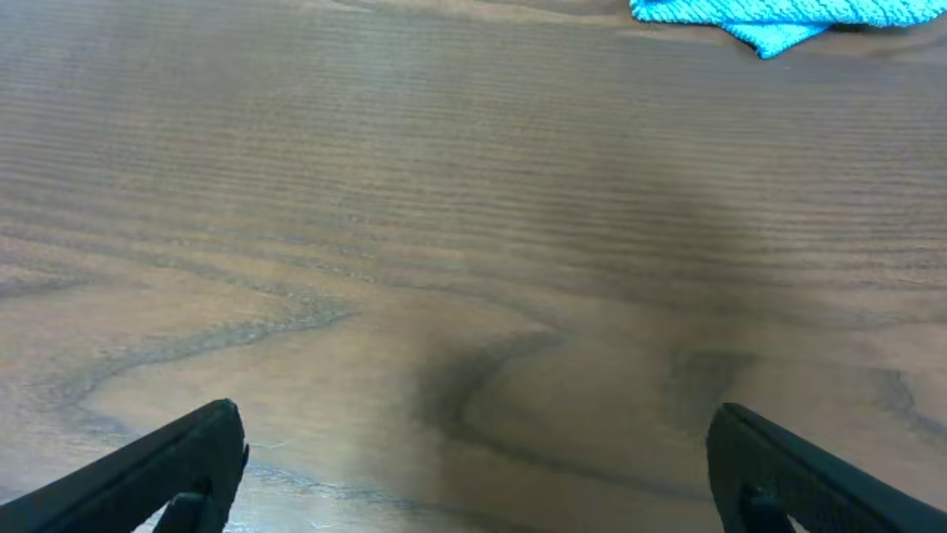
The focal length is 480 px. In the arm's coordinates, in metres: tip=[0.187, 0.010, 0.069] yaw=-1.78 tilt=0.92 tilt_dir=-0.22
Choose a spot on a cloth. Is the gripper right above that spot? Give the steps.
Cloth: pixel (771, 22)
Where the gripper would land: (465, 475)
Offset right in the picture ~ 0.165 m
Offset up in the picture ~ 0.227 m
Picture right, in the arm's axes = (cos(yaw), sin(yaw)) = (cos(-1.78), sin(-1.78)) = (-0.208, -0.978)
Picture up, in the arm's axes = (-sin(yaw), cos(yaw)) = (0.978, -0.208)
Move = offset right * picture right + offset up * picture up = 0.165 * (-0.208, -0.978) + 0.227 * (0.978, -0.208) = (0.188, -0.209) m
New position = tip + move = (0.187, 0.010) + (0.188, -0.209) = (0.375, -0.199) m
Length of the move = sqrt(0.188**2 + (-0.209)**2) = 0.281 m
Lined up (within 0.02 m)? 0.281 >= 0.02, so no
